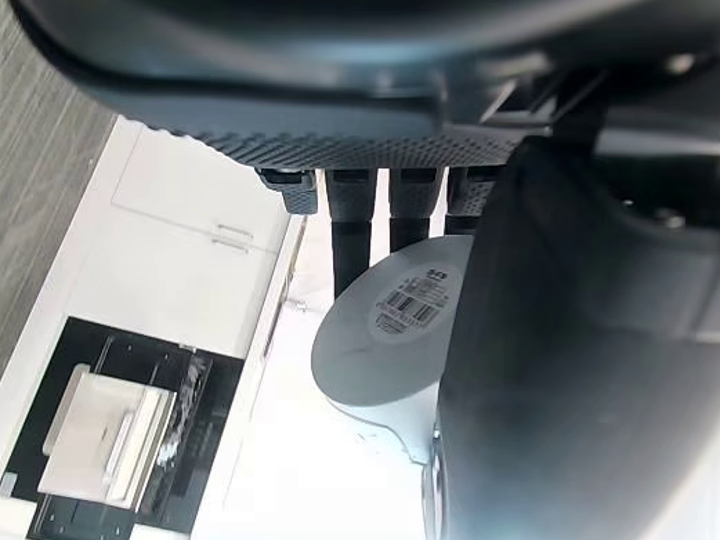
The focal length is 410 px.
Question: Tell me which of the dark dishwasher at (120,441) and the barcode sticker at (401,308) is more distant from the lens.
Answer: The dark dishwasher

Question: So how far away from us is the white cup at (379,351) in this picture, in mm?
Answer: ~107 mm

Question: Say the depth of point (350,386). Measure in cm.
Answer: ~10.1 cm

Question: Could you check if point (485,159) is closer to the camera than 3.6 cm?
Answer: No

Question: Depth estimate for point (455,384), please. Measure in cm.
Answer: ~6.5 cm

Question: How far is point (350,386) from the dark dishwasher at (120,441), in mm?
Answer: ~1217 mm

